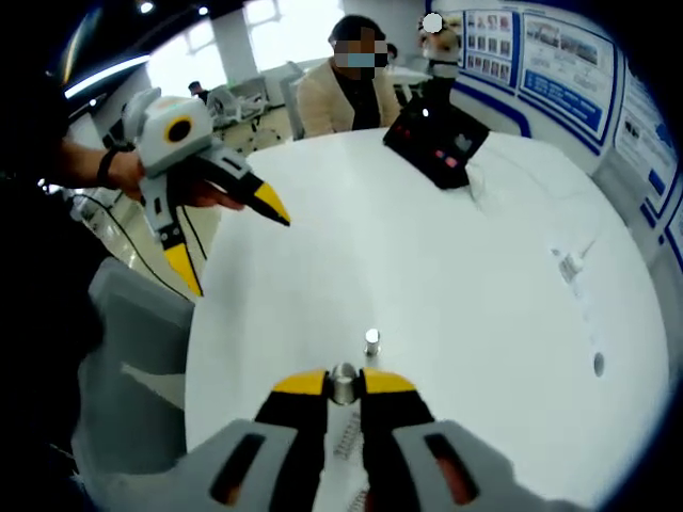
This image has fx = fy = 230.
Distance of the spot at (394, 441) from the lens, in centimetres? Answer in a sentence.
The camera is separated from the spot at (394, 441) by 4.9 cm.
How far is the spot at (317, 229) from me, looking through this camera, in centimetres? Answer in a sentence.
The camera is separated from the spot at (317, 229) by 32.9 cm.
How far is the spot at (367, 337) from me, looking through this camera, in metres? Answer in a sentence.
Relative to the camera, the spot at (367, 337) sits at a depth of 0.181 m.
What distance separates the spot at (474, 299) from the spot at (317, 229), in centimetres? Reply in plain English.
Straight-line distance, the spot at (474, 299) to the spot at (317, 229): 23.8 cm.
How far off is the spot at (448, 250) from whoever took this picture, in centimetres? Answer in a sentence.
The spot at (448, 250) has a depth from the camera of 28.4 cm.
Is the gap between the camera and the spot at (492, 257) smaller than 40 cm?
Yes.
